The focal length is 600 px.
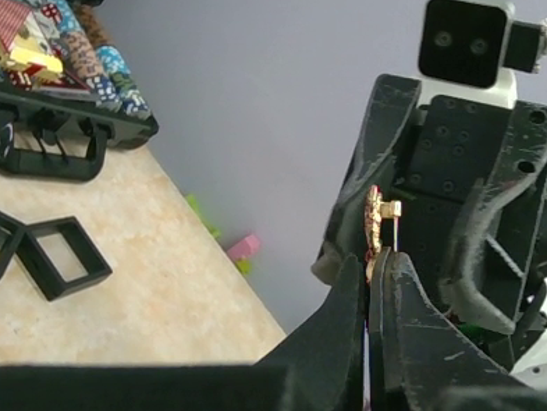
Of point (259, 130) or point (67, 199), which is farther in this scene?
point (259, 130)

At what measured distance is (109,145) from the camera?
2.538 feet

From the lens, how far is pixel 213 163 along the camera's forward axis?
0.92m

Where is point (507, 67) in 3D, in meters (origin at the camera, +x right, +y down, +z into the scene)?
(0.120, -0.071, 0.291)

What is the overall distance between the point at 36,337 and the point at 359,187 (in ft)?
1.35

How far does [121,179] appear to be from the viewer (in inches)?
30.40

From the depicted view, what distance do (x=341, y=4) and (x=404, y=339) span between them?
0.79m

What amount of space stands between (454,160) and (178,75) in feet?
2.32

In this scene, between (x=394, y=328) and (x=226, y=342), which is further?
(x=226, y=342)

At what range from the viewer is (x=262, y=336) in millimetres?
797

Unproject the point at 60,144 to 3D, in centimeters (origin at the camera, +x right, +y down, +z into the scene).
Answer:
(-22.7, -6.8, 70.4)

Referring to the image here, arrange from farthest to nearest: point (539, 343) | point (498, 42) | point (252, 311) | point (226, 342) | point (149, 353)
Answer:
point (252, 311) → point (226, 342) → point (149, 353) → point (539, 343) → point (498, 42)

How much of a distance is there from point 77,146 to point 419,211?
543 millimetres

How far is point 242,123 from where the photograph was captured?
891 millimetres

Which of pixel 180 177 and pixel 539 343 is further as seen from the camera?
pixel 180 177

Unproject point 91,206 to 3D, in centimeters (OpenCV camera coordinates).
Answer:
(-19.2, 0.1, 69.5)

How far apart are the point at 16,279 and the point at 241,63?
0.45 metres

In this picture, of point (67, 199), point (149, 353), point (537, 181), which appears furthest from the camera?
point (67, 199)

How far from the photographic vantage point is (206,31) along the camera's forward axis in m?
0.89

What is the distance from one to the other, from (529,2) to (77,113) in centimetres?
56.0

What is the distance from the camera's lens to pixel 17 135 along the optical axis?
2.141 ft

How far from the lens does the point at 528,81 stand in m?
0.73

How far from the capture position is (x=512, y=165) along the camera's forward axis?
229mm
